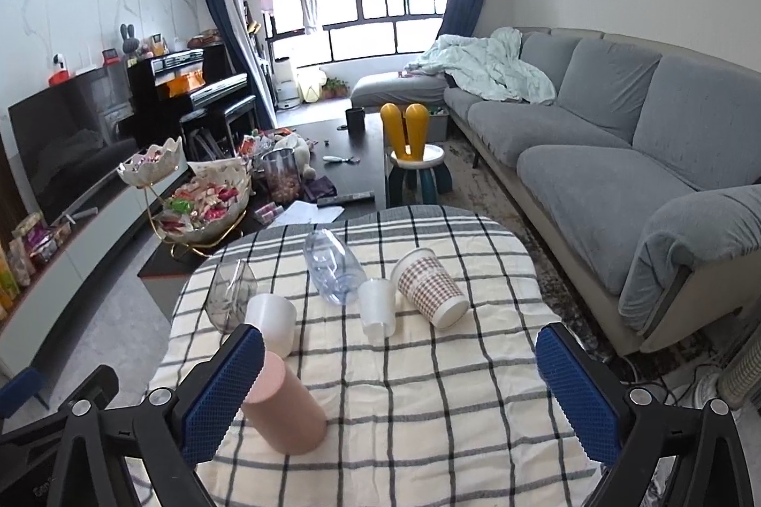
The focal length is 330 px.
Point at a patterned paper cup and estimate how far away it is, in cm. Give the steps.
Position in the image: (420, 276)
Opposite edges: (404, 255), (455, 322)
Size in pixels = √((455 − 404)² + (322 − 255)²) = 84 px
Actual size ≈ 10.6 cm
Depth = focal length × actual size ÷ size in pixels = 330 × 10.6 ÷ 84 = 41.6 cm
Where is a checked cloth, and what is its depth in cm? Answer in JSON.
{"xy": [447, 452], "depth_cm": 26.9}
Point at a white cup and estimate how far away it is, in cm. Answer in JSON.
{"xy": [271, 314], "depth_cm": 37.1}
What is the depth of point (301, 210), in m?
0.85
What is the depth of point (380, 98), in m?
2.41
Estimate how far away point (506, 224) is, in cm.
143.6
